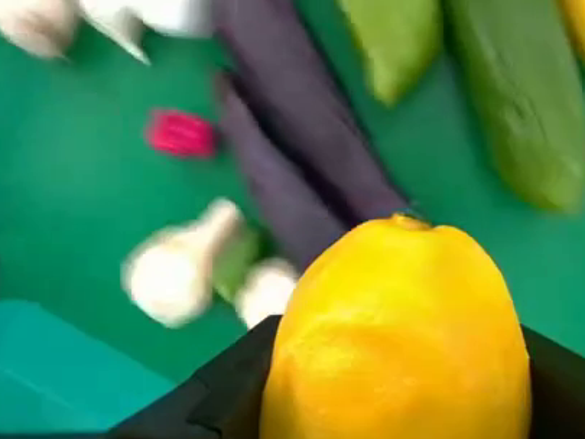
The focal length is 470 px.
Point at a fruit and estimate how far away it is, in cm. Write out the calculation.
Pixel: (396, 409)
Opposite edges: (272, 367), (527, 367)
Apparent size = 527 − 272 = 255 px
Actual size ≈ 4.1 cm
Distance = focal length × actual size / apparent size = 470 × 4.1 / 255 = 7.6 cm
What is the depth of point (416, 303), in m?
0.07
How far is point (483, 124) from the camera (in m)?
0.21
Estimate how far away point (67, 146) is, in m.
0.28
